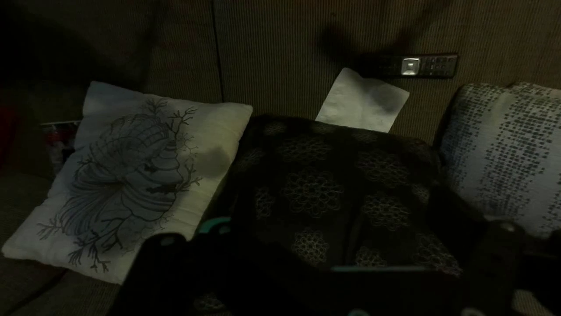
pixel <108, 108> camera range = 29.9 inches
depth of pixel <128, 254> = 21.9 inches
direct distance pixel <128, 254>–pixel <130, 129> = 10.7 inches
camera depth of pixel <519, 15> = 24.6 inches
